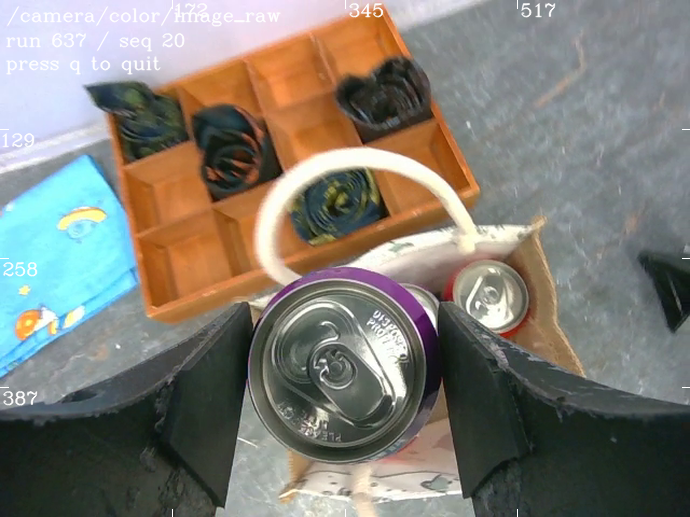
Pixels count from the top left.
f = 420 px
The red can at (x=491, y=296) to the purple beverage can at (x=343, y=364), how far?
21.2 cm
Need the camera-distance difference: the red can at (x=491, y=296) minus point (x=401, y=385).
18.5 cm
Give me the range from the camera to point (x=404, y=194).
46.0 cm
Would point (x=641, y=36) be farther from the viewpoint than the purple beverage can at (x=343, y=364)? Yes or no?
yes
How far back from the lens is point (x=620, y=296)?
41.0 cm
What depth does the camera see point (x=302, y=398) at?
12.7 cm
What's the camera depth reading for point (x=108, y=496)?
6.3 cm
